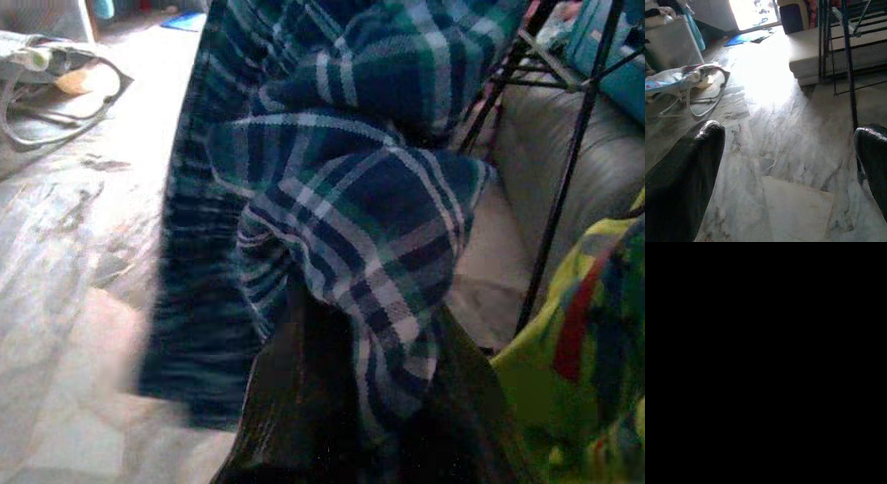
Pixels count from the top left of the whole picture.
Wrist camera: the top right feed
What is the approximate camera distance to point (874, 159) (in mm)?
81

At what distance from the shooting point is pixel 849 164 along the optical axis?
84.6 centimetres

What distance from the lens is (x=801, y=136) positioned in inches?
40.87

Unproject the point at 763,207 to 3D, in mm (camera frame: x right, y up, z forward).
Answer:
(-10, -346, 818)

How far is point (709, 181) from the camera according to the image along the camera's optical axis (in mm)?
83

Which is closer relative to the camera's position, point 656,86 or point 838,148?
point 838,148

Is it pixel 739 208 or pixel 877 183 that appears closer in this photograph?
pixel 877 183

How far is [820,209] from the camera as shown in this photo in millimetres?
749

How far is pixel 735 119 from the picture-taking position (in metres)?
1.298

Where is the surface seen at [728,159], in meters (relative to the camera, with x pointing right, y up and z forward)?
(-0.190, -0.194, 1.061)

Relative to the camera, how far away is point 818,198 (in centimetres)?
77.9

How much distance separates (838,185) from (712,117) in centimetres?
91.2

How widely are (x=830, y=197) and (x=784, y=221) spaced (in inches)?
7.78

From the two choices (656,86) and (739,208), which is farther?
(656,86)

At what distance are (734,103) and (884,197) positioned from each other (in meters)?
1.402

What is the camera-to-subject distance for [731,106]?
1.431m

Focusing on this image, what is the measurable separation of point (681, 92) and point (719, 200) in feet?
2.532
